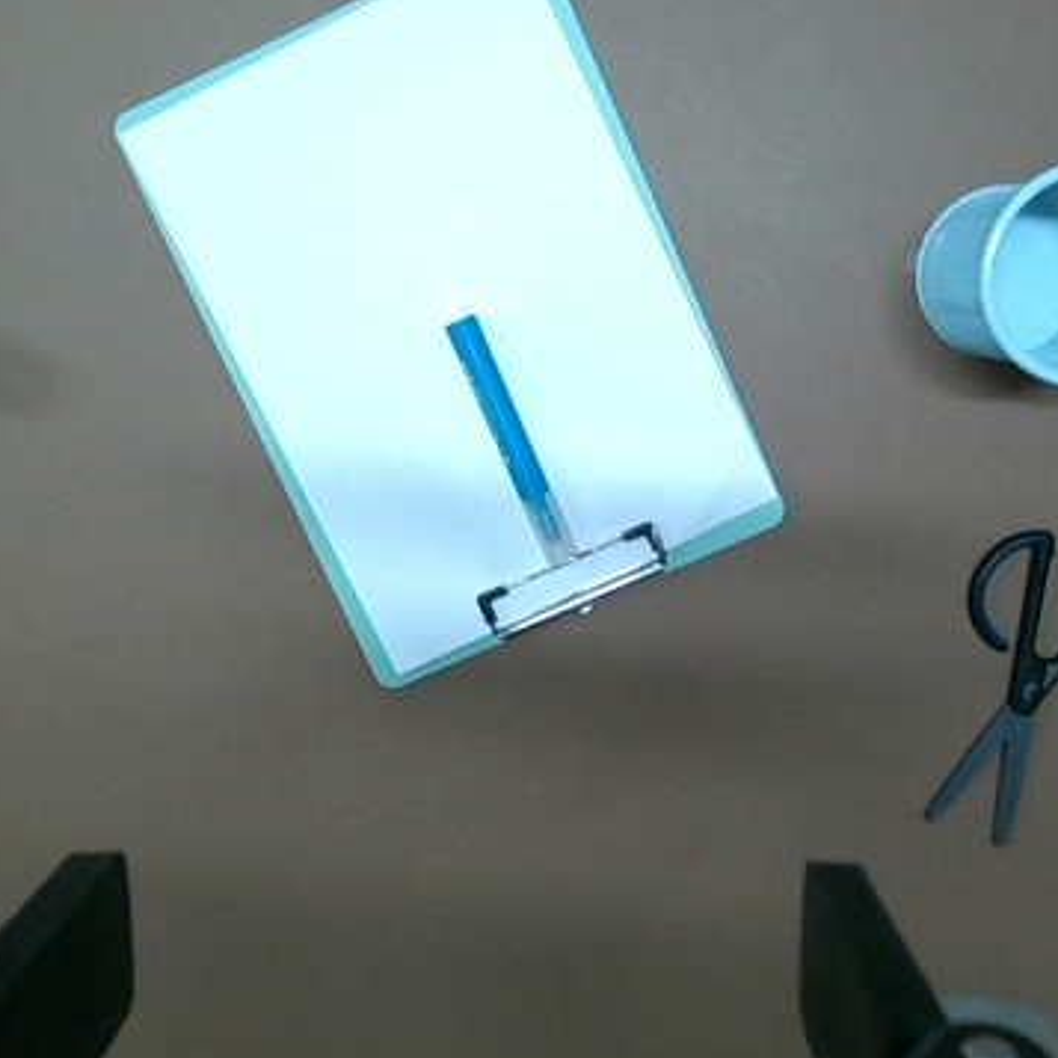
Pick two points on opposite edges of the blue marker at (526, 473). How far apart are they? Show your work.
Actual size ≈ 12.8 cm
Edge pixels: (461, 322), (564, 561)
Size in pixels = sqrt((564 - 461)^2 + (561 - 322)^2) = 260 px
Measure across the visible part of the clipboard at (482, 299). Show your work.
Actual size ≈ 22.1 cm
Edge pixels: (247, 406), (660, 219)
Size in pixels = sqrt((660 - 247)^2 + (406 - 219)^2) = 453 px
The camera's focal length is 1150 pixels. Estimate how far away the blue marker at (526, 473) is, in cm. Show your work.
Distance from the camera = focal length * actual size / size in pixels = 1150 * 12.8 / 260 = 56.6 cm
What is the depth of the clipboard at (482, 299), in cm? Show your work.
Distance from the camera = focal length * actual size / size in pixels = 1150 * 22.1 / 453 = 56.1 cm
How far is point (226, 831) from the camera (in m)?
0.60
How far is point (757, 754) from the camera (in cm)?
58.6
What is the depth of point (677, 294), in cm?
55.2
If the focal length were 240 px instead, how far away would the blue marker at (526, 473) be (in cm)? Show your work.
Distance from the camera = focal length * actual size / size in pixels = 240 * 12.8 / 260 = 11.8 cm
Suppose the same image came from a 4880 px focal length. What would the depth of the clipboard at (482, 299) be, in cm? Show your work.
Distance from the camera = focal length * actual size / size in pixels = 4880 * 22.1 / 453 = 238.1 cm
